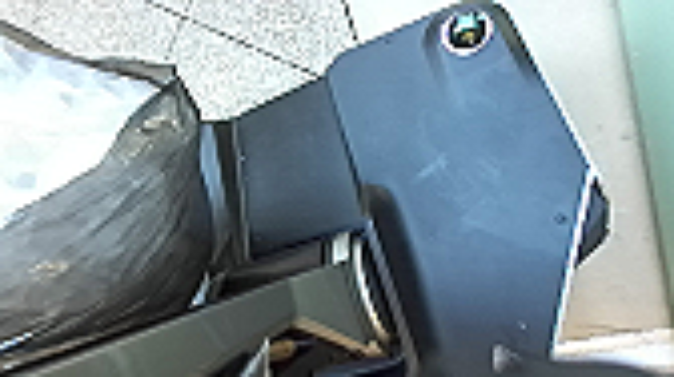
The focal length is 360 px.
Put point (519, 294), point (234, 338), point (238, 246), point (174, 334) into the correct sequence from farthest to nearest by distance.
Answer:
1. point (238, 246)
2. point (519, 294)
3. point (234, 338)
4. point (174, 334)

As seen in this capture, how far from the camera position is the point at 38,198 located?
0.224 m

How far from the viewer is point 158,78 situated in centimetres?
28.6

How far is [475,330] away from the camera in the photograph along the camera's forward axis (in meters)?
0.354

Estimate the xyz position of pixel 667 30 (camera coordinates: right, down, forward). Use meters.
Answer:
(0.517, -0.247, 0.560)

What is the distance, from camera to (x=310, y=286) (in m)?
0.277

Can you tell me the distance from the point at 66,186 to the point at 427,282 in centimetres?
32.0

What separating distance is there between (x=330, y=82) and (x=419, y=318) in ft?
1.060

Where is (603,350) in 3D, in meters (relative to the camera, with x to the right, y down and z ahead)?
(0.408, 0.248, 0.549)

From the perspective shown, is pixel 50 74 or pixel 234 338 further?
pixel 50 74

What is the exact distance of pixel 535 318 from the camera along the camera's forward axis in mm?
343

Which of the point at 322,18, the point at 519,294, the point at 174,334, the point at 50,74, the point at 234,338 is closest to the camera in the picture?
the point at 174,334

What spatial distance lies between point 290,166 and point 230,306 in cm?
33.5

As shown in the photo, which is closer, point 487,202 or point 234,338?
point 234,338

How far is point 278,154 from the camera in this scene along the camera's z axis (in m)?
0.532

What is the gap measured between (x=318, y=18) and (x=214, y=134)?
0.404 meters

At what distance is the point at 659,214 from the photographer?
54.1 centimetres

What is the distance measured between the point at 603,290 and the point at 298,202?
480 mm

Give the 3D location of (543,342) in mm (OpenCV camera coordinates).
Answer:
(194, 145, 337)

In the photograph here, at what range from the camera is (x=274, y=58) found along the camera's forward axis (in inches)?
32.47

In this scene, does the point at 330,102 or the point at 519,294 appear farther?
the point at 330,102

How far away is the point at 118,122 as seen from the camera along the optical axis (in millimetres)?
258

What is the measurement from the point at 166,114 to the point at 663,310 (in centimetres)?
69.6
